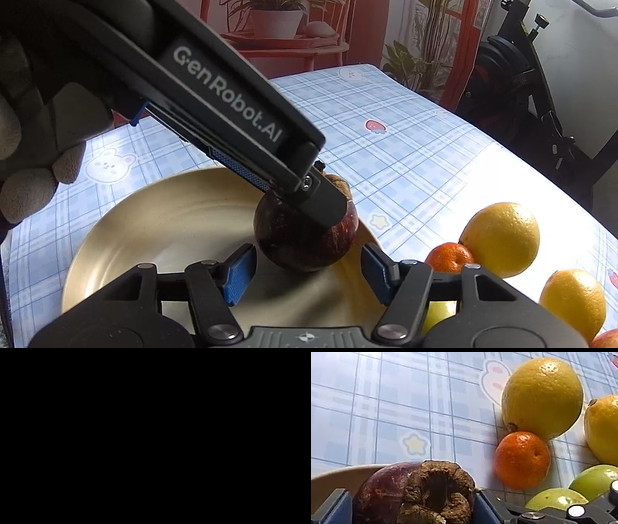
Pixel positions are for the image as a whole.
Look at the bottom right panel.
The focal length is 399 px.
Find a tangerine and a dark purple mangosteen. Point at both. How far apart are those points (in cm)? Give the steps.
Tangerine: at (523, 460), depth ~ 22.9 cm
Dark purple mangosteen: at (416, 523), depth ~ 13.7 cm
Offset in the image plane ~ 6.6 cm
Depth offset = 22.9 - 13.7 = 9.2 cm
Straight-line distance = sqrt(offset in the image plane**2 + depth offset**2) = sqrt(6.6**2 + 9.2**2) = 11.3 cm
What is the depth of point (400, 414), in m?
0.25
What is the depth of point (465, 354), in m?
0.31
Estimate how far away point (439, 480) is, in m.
0.15
